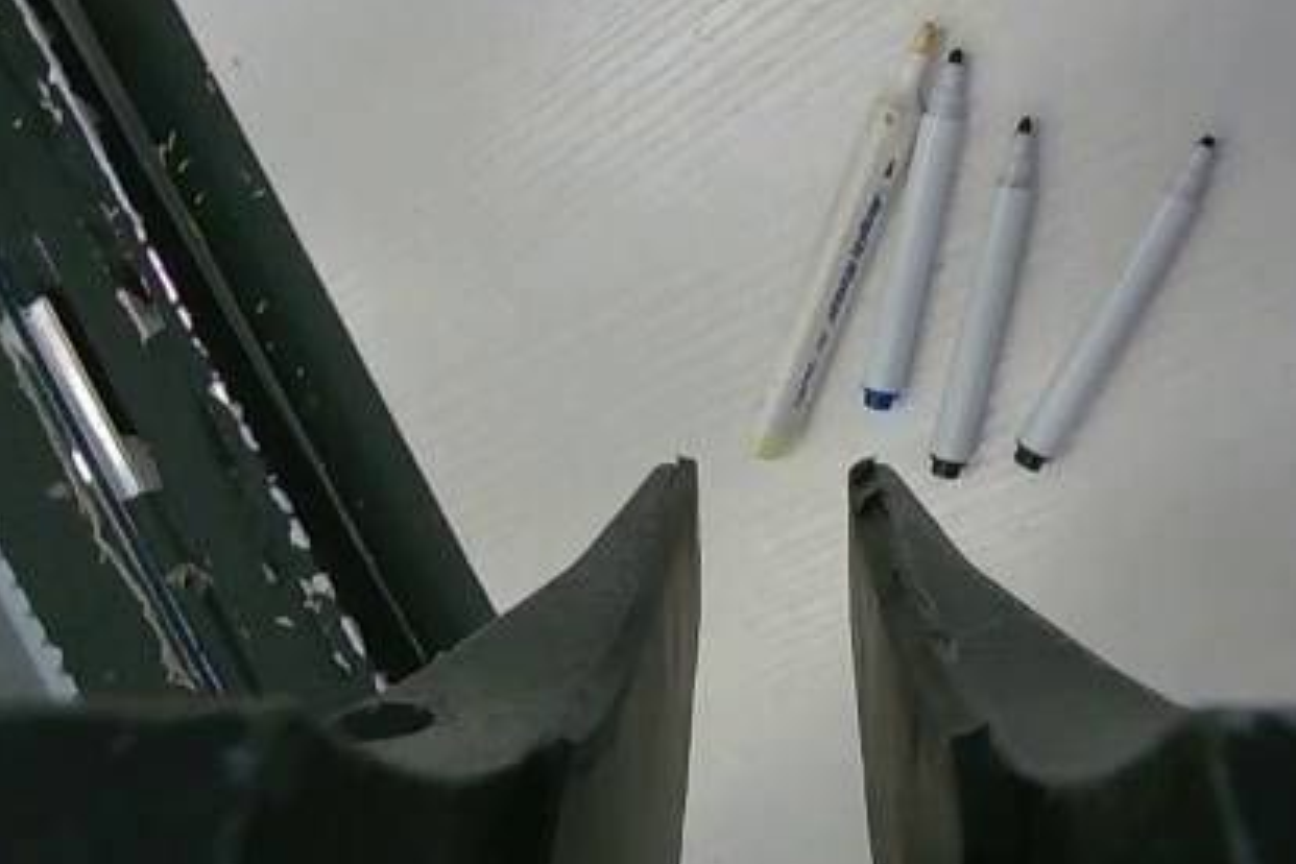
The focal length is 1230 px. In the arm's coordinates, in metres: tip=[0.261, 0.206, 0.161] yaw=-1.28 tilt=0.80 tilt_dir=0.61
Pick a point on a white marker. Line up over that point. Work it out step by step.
White marker: at (1072, 392)
Spot straight below the gripper: (970, 329)
Gap right in the picture ≈ 0.024 m
Gap up in the picture ≈ -0.014 m
Picture right, in the arm's axes = (cos(yaw), sin(yaw)) = (cos(-1.28), sin(-1.28)) = (0.287, -0.958)
Picture up, in the arm's axes = (-sin(yaw), cos(yaw)) = (0.958, 0.287)
Move = gap right × picture right + gap up × picture up = 0.024 × (0.287, -0.958) + (-0.014) × (0.958, 0.287) = (-0.007, -0.027) m
Goal = tip + move = (0.261, 0.206) + (-0.007, -0.027) = (0.254, 0.179) m
Distance to move = √((-0.007)² + (-0.027)²) = 0.028 m
Lined up already (within 0.02 m)? 0.028 ≥ 0.02, so no
